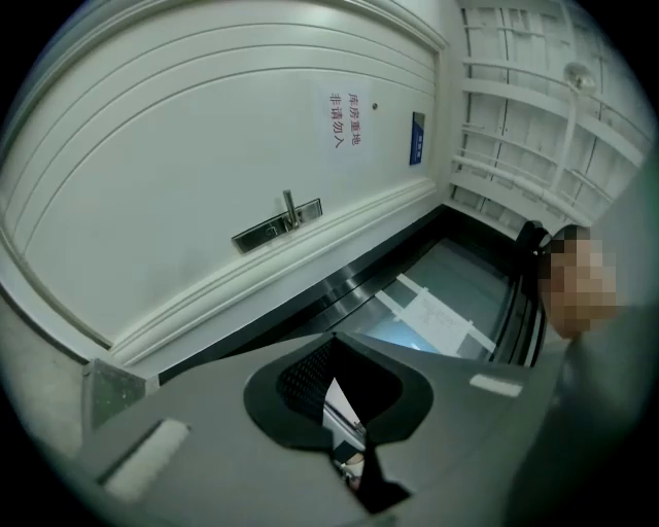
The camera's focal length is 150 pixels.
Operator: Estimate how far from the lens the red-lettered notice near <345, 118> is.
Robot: 16.5 inches
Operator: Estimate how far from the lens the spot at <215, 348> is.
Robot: 21.1 inches
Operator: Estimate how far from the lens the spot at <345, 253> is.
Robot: 30.0 inches
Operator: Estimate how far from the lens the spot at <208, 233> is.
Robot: 14.9 inches
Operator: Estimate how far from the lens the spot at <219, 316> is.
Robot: 19.7 inches
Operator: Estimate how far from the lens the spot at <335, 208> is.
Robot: 24.4 inches
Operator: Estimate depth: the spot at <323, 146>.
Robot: 17.5 inches
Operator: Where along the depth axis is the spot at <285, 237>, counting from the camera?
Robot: 21.3 inches
